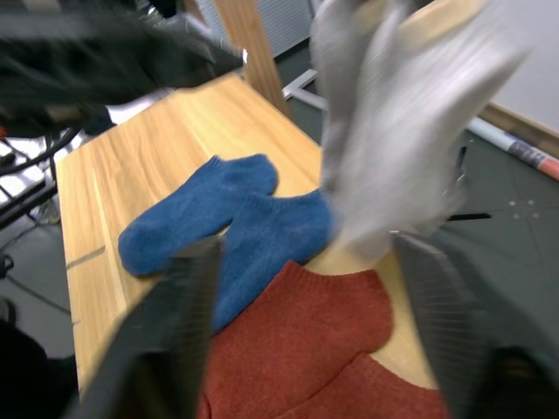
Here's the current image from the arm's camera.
### Which one is farther, camera-wise: the point at (89, 284) or the point at (120, 209)?
the point at (120, 209)

### Which one is farther, camera-wise: the point at (130, 97) or the point at (153, 207)?
the point at (153, 207)

### Which one is farther, camera-wise: the point at (245, 213) or the point at (163, 135)?
the point at (163, 135)

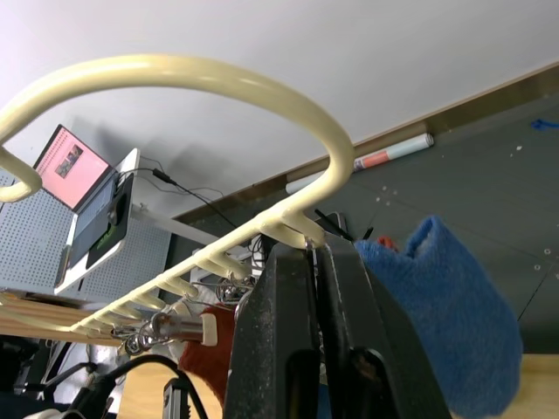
### Which one is farther, camera-wise: the point at (100, 168) or the point at (323, 278)?
the point at (100, 168)

### Which one is farther, camera-wise: the point at (305, 274) or the point at (123, 404)?
the point at (123, 404)

